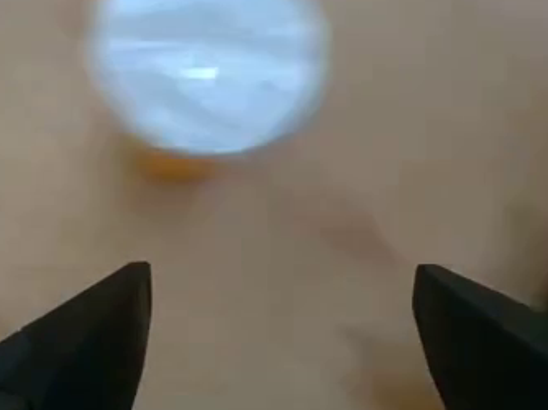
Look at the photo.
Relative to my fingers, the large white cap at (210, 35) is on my left.
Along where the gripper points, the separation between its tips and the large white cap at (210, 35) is 1.1 cm.
